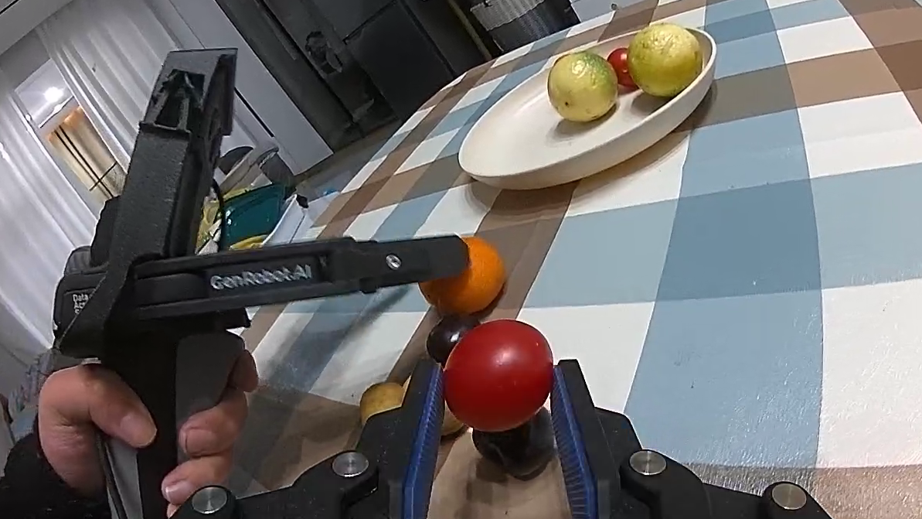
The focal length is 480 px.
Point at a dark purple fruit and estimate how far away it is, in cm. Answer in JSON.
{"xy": [436, 336], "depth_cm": 20.1}
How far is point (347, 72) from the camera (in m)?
2.682
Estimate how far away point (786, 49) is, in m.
0.259
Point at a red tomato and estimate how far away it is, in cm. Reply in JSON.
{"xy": [496, 377], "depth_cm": 11.3}
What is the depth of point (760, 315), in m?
0.144
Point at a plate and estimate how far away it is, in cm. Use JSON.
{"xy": [518, 147], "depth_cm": 35.4}
